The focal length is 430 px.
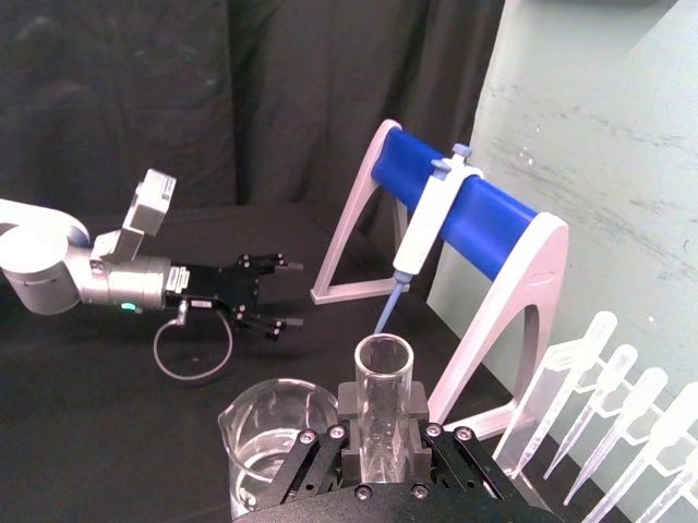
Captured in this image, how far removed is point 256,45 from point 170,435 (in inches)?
25.13

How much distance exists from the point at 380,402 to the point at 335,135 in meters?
0.81

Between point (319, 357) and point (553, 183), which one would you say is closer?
point (319, 357)

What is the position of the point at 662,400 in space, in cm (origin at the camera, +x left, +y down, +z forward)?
(-47.5, 20.9, 64.4)

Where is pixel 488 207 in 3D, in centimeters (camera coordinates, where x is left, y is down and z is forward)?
(-12.7, -5.0, 39.1)

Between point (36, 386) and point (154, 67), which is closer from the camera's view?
point (36, 386)

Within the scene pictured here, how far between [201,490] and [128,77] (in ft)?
2.08

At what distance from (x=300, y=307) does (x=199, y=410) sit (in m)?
0.22

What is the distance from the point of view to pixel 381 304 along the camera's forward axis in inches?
26.36

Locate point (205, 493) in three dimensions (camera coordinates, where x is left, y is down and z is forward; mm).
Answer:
(131, 212, 391)

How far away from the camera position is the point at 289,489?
0.12m

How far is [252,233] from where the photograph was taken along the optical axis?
0.80 m

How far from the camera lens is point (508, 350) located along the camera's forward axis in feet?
3.02

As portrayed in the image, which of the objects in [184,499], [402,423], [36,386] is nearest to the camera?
[402,423]

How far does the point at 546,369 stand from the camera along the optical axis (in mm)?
342

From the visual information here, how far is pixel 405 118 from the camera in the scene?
34.80 inches

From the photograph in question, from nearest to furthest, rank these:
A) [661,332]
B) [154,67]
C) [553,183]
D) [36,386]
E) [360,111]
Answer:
1. [36,386]
2. [661,332]
3. [154,67]
4. [553,183]
5. [360,111]

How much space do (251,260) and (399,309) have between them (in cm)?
26.1

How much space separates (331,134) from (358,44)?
17.5 centimetres

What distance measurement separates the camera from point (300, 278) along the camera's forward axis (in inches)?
27.58

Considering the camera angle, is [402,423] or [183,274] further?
[183,274]

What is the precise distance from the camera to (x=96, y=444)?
416 millimetres

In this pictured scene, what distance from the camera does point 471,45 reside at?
0.82m
